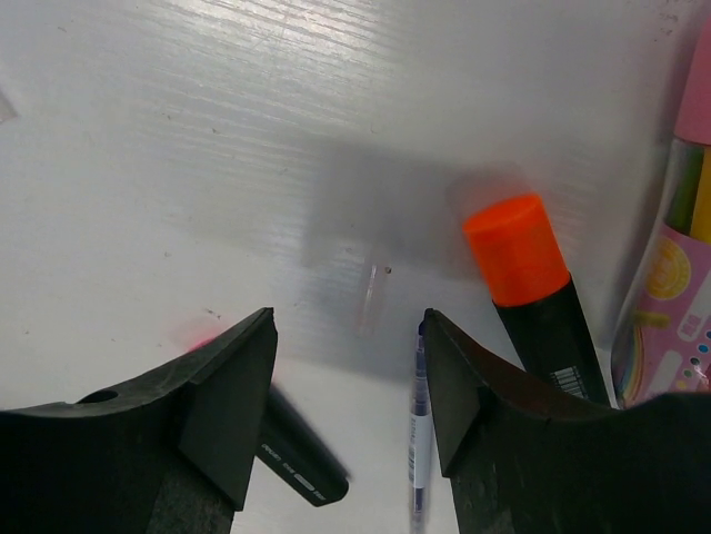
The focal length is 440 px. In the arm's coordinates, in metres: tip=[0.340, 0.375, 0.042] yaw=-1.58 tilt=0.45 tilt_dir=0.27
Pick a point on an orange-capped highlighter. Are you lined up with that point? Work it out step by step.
Orange-capped highlighter: pixel (509, 236)
Where the gripper would land: (358, 287)
Error right in the image ≈ 0.051 m
Error up in the image ≈ 0.030 m
Image right, in the arm's axes = (cos(yaw), sin(yaw)) = (cos(-1.58), sin(-1.58)) = (-0.009, -1.000)
Image up, in the arm's axes = (-sin(yaw), cos(yaw)) = (1.000, -0.009)
Move = error right * image right + error up * image up = 0.051 * (-0.009, -1.000) + 0.030 * (1.000, -0.009) = (0.030, -0.051) m
New position = tip + move = (0.340, 0.375) + (0.030, -0.051) = (0.370, 0.324) m
Distance to move = sqrt(0.030^2 + (-0.051)^2) = 0.059 m
Lined up (within 0.02 m)? 0.059 >= 0.02, so no
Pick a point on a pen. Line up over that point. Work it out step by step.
Pen: pixel (420, 416)
Where the gripper would land: (358, 287)
Error right in the image ≈ 0.028 m
Error up in the image ≈ -0.064 m
Image right, in the arm's axes = (cos(yaw), sin(yaw)) = (cos(-1.58), sin(-1.58)) = (-0.009, -1.000)
Image up, in the arm's axes = (-sin(yaw), cos(yaw)) = (1.000, -0.009)
Move = error right * image right + error up * image up = 0.028 * (-0.009, -1.000) + (-0.064) * (1.000, -0.009) = (-0.064, -0.027) m
New position = tip + move = (0.340, 0.375) + (-0.064, -0.027) = (0.276, 0.348) m
Distance to move = sqrt((-0.064)^2 + (-0.027)^2) = 0.069 m
Lined up already (within 0.02 m)? 0.069 >= 0.02, so no
